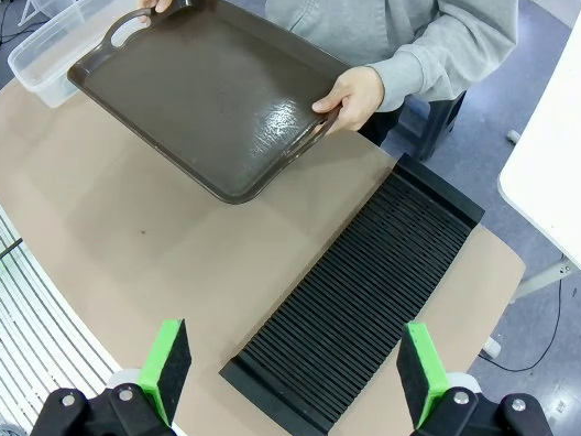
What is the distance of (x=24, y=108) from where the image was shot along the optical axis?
770mm

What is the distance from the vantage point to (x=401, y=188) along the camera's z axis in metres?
0.69

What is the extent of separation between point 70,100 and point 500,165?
184.4cm

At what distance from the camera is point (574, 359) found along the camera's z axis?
1.40m

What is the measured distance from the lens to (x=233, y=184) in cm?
50.0

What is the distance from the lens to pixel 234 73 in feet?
1.91

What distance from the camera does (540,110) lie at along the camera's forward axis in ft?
2.62

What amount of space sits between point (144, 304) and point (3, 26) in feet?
9.46

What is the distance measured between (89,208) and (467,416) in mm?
730

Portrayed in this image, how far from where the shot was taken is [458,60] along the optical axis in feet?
1.84

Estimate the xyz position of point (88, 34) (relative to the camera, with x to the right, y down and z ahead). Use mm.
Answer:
(-520, -473, 859)

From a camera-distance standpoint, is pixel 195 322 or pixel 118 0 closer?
pixel 195 322

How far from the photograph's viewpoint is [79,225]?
2.184ft

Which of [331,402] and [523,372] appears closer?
[331,402]

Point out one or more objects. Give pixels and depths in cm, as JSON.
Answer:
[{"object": "long black rack", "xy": [365, 297], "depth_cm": 61.2}]

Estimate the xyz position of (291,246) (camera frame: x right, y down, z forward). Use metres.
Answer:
(0.001, 0.047, 0.661)

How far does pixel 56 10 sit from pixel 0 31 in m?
0.80

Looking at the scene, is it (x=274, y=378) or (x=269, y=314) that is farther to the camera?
(x=269, y=314)
